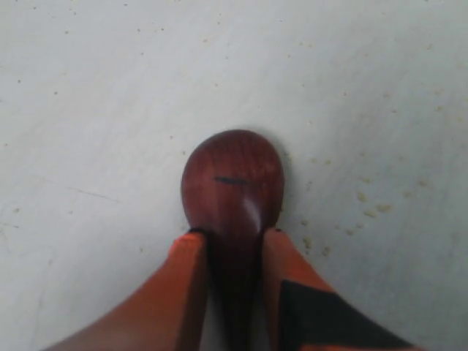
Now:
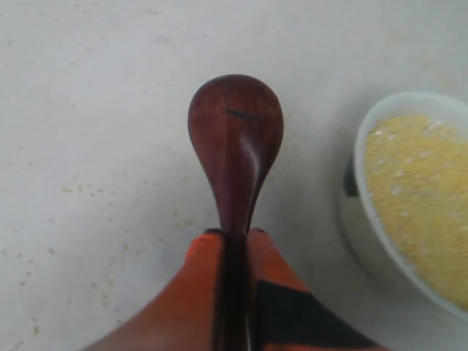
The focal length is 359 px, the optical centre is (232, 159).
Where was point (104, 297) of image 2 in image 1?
hidden
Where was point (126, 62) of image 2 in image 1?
[264, 15]
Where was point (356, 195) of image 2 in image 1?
out of view
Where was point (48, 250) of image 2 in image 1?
hidden
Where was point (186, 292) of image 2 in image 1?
on the gripper
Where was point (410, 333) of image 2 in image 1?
out of view
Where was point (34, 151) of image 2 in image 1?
[182, 128]
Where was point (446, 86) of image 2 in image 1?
out of view
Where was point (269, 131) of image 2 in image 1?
moved
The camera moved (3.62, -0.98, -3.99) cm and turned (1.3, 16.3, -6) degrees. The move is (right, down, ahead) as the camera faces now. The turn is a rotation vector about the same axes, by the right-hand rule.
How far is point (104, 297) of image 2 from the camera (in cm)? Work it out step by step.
In image 1: hidden, so can't triangulate
Estimated depth: about 15.8 cm
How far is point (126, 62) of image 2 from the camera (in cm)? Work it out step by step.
In image 1: (264, 15)
Lens distortion: small
With the camera's turn undone = (264, 15) rotated by (-1.3, -16.3, 6) degrees = (176, 22)
Parallax in x = 176 - 126 = 50 px
Pixels from centre = 176 - 232 = -56 px
Depth = (focal length * move right - pixels from centre * move ahead) / parallax = (359 * 3.62 - (-56) * (-3.99)) / 50 = (1299.58 - 223.44) / 50 = 1076.14 / 50 = 21.5 cm
